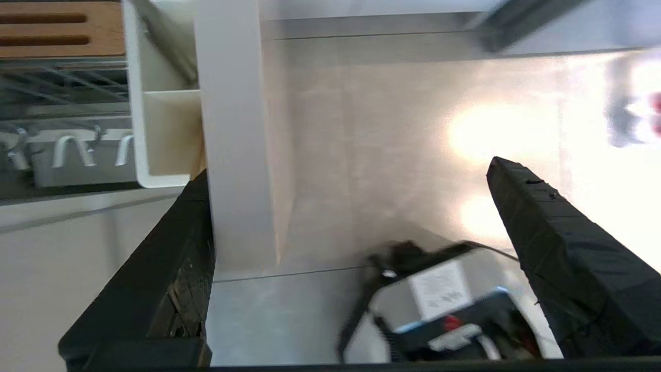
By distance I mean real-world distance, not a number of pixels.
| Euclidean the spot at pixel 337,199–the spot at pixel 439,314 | 13.8 inches |
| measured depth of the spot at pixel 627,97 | 34.9 inches |
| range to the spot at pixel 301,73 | 31.6 inches |
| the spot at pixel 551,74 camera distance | 34.1 inches |
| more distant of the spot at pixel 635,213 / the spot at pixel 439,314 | The spot at pixel 635,213 |
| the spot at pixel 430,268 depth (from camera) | 25.0 inches |
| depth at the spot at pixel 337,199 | 33.1 inches |
